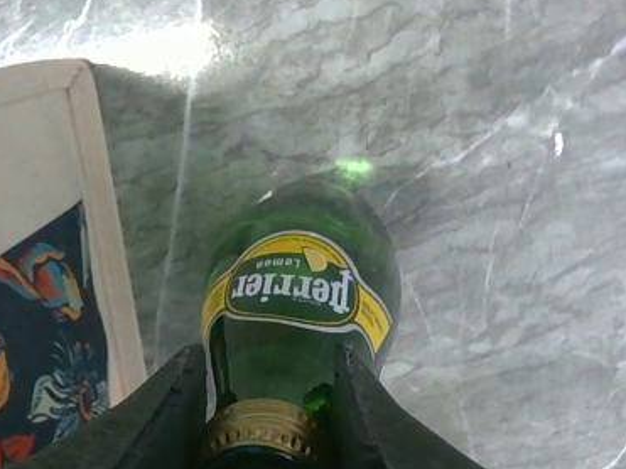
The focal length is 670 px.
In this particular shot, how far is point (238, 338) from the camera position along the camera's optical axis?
0.16 meters

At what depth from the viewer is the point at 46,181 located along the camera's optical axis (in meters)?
0.25

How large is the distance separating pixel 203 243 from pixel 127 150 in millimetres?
53

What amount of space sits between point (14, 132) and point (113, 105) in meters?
0.06

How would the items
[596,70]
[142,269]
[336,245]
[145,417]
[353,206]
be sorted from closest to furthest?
[145,417] → [336,245] → [353,206] → [596,70] → [142,269]

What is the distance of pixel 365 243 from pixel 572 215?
0.400 ft

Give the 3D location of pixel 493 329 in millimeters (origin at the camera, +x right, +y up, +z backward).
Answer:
(82, -44, -301)

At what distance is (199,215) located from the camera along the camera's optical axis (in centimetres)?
29.8

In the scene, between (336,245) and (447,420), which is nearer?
(336,245)

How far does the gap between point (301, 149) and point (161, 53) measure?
2.80 inches

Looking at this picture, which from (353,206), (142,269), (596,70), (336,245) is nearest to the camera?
(336,245)

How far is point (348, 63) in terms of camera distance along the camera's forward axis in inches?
10.93

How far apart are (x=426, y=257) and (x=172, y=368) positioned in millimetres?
187

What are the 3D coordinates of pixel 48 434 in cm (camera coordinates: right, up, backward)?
(-8.3, -6.2, -19.9)

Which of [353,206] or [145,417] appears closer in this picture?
[145,417]

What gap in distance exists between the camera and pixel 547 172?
28.3 cm

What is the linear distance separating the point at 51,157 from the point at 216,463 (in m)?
0.18

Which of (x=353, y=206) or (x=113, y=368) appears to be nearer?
(x=353, y=206)

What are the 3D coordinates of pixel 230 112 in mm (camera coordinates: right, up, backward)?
(-36, 52, -286)

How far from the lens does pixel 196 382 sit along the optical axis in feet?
0.39

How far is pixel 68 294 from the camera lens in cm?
23.8

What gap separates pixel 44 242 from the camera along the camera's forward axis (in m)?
0.23

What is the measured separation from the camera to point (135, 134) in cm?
29.1
